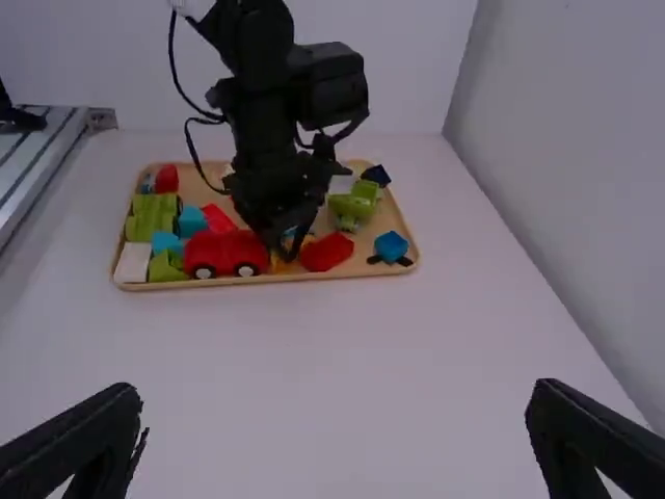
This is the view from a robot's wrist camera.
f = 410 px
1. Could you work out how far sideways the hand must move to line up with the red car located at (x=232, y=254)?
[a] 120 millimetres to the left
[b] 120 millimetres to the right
a
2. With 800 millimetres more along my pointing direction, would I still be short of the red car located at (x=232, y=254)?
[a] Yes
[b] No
b
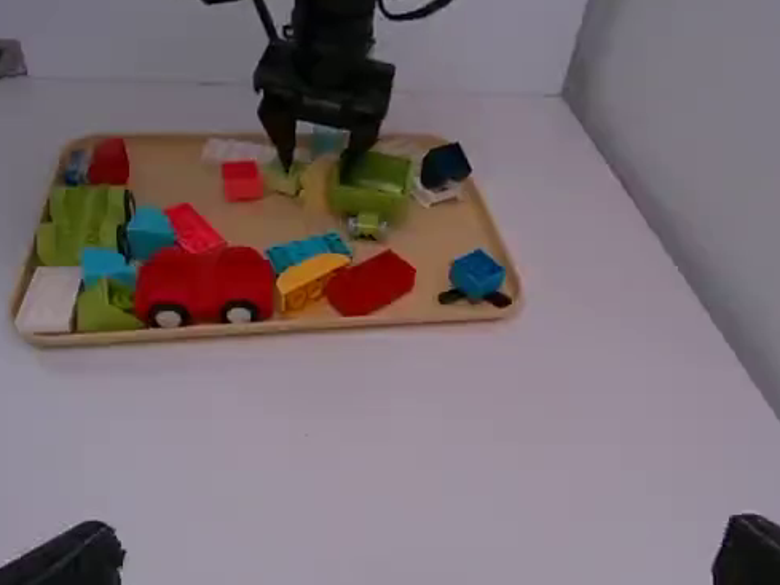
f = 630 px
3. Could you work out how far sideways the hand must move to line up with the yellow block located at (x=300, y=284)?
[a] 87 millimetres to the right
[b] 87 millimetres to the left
b
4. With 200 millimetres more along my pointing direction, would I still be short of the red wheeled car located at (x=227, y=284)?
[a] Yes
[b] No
a
